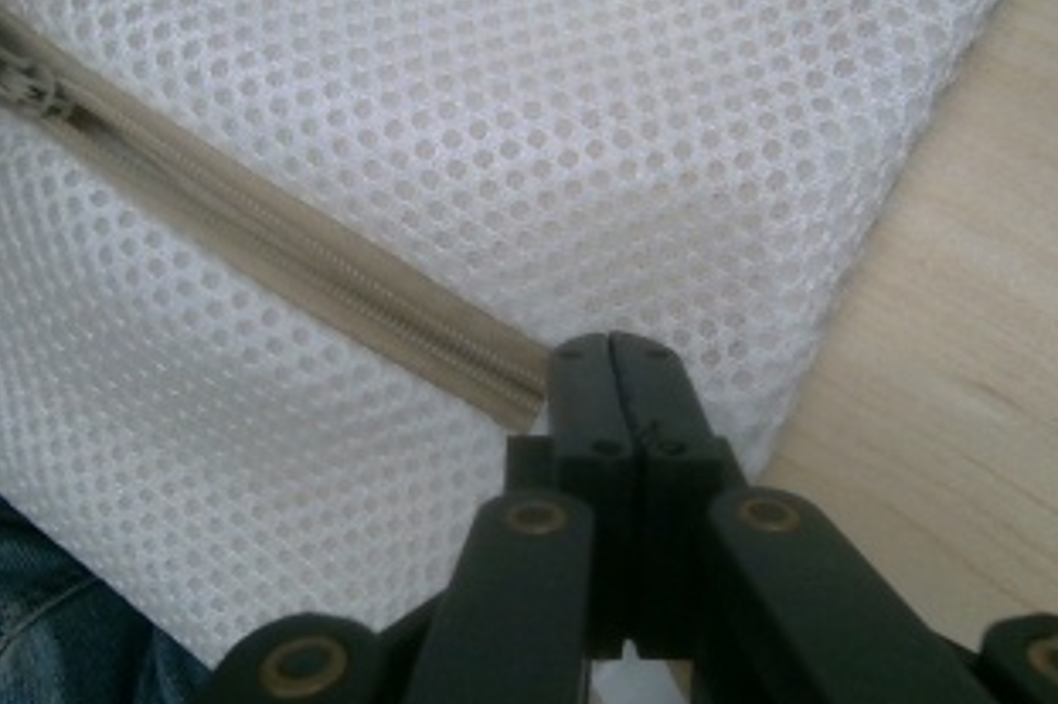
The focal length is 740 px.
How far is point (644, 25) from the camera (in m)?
0.113
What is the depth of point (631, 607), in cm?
7.3
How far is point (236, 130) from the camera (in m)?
0.122
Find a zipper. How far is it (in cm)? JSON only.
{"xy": [304, 253], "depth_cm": 10.2}
